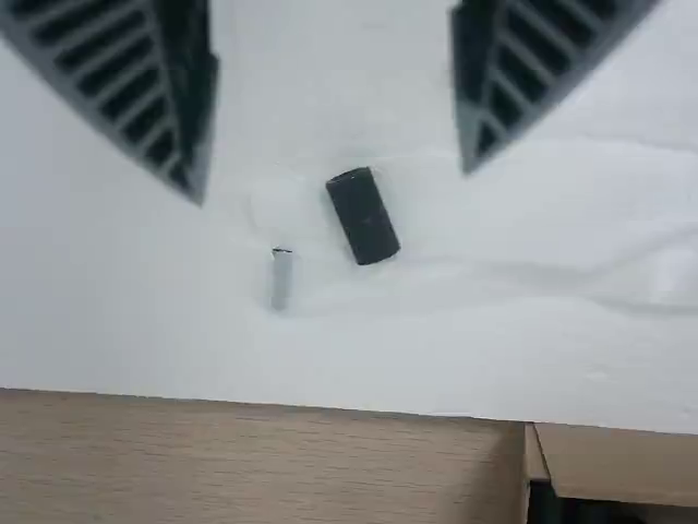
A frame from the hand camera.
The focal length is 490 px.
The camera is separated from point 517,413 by 30.9 centimeters.
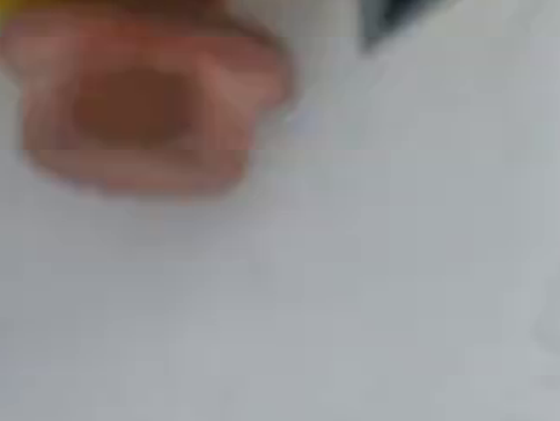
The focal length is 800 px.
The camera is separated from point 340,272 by 13.5 centimeters.
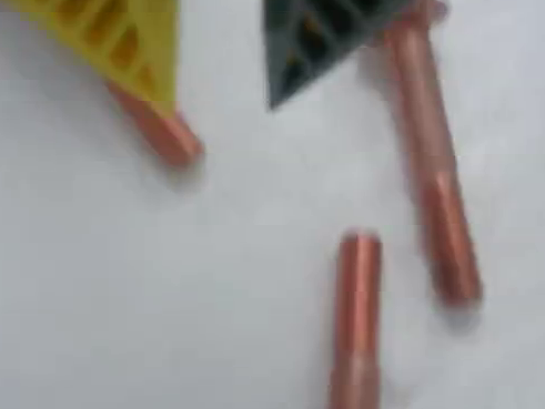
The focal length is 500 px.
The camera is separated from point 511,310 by 22.5 centimeters.
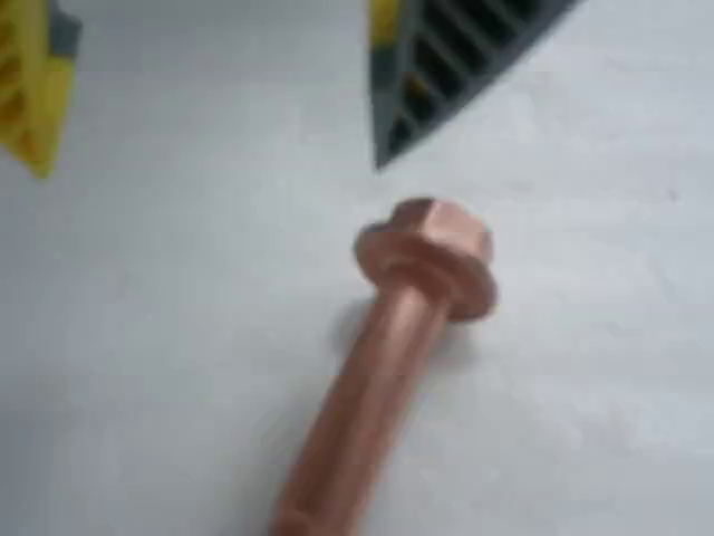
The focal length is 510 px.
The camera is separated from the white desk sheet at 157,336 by 18.0 centimeters.
